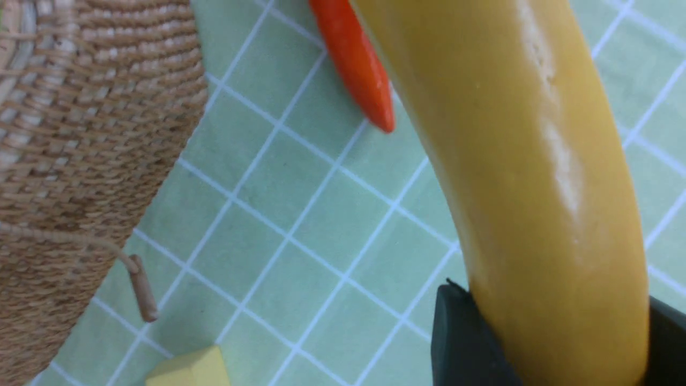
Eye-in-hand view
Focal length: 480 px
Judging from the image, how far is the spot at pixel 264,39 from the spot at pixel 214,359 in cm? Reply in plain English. Estimated: 17.7 cm.
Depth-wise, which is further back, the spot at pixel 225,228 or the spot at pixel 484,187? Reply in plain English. The spot at pixel 225,228.
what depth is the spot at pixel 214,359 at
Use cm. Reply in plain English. Looks like 26.4 cm.
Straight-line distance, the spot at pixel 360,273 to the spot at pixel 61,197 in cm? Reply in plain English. It comes to 14.4 cm.
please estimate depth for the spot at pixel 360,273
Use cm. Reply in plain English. The depth is 26.0 cm.
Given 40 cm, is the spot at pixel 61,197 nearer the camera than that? Yep
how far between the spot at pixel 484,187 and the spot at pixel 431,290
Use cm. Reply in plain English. Best guess: 18.8 cm.
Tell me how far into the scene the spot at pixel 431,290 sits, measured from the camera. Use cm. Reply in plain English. Looks like 25.6 cm.
